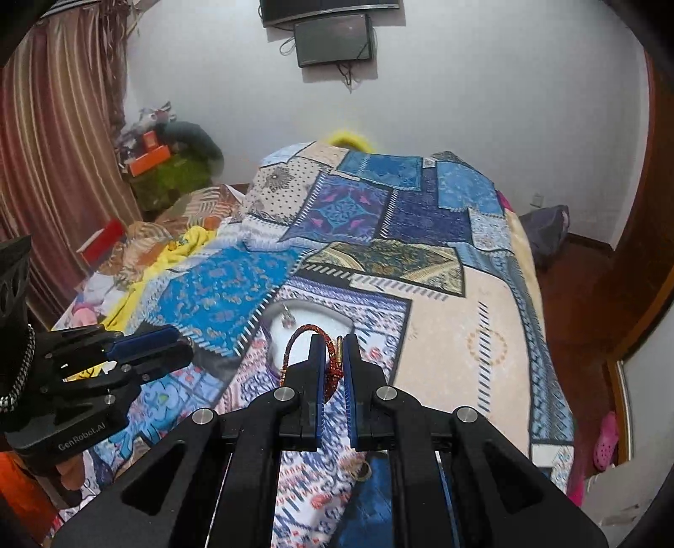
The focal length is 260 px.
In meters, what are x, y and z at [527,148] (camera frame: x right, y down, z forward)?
(1.119, -0.735, 1.005)

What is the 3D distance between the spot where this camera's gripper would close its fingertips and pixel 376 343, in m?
0.165

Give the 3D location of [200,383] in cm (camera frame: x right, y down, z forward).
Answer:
(-14.4, 11.8, 25.1)

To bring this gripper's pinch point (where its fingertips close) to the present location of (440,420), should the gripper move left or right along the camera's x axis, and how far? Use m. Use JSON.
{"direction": "right", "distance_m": 0.033}

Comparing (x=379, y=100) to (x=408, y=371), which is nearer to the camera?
(x=408, y=371)

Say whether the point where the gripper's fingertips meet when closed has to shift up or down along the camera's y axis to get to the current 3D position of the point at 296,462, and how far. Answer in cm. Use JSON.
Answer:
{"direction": "down", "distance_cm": 12.0}

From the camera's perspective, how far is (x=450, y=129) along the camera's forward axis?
1.124m

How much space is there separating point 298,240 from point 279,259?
0.063m

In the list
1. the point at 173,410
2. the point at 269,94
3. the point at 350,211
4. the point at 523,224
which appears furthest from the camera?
the point at 269,94

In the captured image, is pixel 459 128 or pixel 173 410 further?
pixel 459 128

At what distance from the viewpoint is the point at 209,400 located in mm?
240

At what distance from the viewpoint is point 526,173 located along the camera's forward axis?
1.106 m

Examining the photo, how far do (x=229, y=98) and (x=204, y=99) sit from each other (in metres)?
0.216

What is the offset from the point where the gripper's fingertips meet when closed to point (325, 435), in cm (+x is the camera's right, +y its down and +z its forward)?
(-0.4, 10.3, 7.2)

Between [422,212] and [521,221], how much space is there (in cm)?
98.4

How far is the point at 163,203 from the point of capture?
141.6cm

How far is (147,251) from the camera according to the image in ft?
2.646

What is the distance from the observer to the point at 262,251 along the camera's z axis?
50.7 cm

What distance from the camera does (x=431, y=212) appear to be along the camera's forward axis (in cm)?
59.6

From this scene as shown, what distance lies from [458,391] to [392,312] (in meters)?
0.124

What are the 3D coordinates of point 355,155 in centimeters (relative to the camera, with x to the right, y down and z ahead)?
(8.9, -41.1, 79.6)

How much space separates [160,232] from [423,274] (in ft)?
3.336

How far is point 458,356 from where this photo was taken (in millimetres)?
256

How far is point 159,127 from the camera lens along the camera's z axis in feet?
3.828

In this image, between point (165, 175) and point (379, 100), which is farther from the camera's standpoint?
point (165, 175)

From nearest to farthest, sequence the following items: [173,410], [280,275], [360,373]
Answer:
1. [360,373]
2. [173,410]
3. [280,275]

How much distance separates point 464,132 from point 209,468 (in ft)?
5.083
